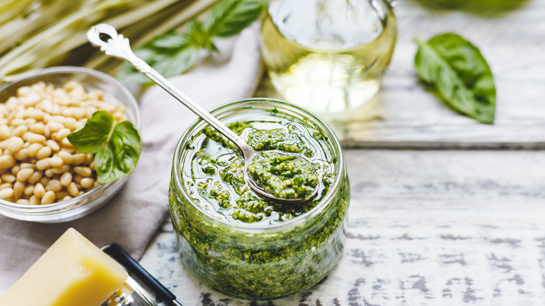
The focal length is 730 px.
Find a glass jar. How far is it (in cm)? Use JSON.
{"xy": [258, 242], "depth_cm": 31.5}
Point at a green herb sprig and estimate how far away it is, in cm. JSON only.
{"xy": [458, 75], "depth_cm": 42.7}
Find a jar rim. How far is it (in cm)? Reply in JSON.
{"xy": [249, 225], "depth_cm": 31.0}
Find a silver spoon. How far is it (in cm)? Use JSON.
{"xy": [140, 65], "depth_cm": 35.0}
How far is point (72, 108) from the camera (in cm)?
37.6
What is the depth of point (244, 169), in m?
0.33
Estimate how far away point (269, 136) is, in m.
0.34
